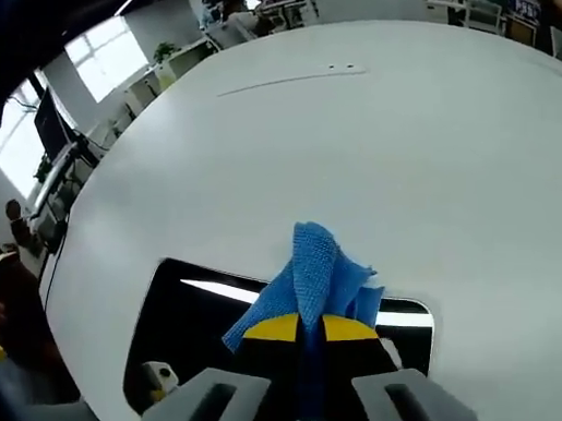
[request] the depth at the cloth located at (312, 280)?
[reply] 10.8 cm
[request] Which is the closer of the two, the spot at pixel (402, 328) or the spot at pixel (177, 201)?
[reply] The spot at pixel (402, 328)
[request] What's the spatial distance between the cloth located at (312, 280) and the spot at pixel (166, 211)?
[reply] 20.7 cm
[request] Check the photo: how much farther is the spot at pixel (187, 192) than the spot at pixel (332, 228)?
[reply] 8.5 cm
[request] Work out how far the spot at pixel (329, 185) is from the camera's viewpoint.
[reply] 19.2 cm
[request] What's the depth of the spot at pixel (315, 146) in this frame?
[reply] 22.8 cm
